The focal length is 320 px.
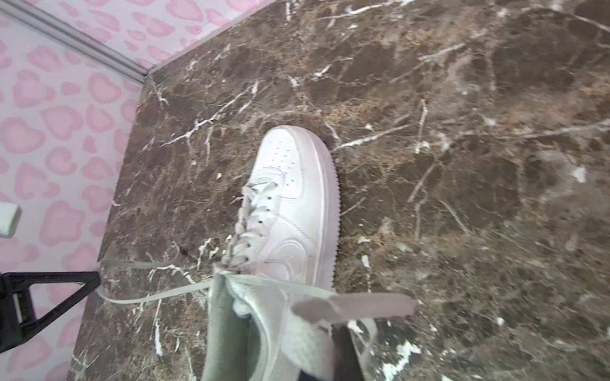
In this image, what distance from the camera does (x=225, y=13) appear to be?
63.0cm

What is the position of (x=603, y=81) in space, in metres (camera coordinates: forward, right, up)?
(0.221, 0.232, 0.079)

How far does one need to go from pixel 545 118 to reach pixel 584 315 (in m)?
0.139

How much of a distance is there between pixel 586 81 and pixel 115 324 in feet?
2.377

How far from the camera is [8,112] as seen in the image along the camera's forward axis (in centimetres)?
67.7

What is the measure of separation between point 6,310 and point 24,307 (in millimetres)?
19

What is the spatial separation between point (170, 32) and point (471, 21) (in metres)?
0.640

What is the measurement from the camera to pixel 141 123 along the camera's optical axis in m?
0.751

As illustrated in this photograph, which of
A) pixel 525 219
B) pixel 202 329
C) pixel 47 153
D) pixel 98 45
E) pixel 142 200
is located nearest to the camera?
pixel 525 219

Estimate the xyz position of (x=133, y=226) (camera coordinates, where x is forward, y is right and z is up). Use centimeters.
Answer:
(64.6, -32.9, -6.2)

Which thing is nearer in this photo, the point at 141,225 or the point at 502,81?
the point at 502,81

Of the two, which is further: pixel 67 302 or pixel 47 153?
pixel 47 153

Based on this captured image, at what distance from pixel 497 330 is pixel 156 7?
2.458 feet

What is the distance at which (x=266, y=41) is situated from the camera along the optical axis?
0.516 metres

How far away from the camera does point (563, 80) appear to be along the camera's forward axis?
0.238m

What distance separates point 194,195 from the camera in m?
0.538

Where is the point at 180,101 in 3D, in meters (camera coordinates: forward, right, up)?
(0.654, -0.250, 0.171)

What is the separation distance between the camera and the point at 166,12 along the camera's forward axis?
650mm

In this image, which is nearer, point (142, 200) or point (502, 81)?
point (502, 81)

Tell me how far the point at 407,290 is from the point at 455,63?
214 mm

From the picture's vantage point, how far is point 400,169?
0.314 meters

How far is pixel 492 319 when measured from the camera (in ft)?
0.785

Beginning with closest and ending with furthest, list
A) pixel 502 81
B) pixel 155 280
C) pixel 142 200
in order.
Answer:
pixel 502 81
pixel 155 280
pixel 142 200
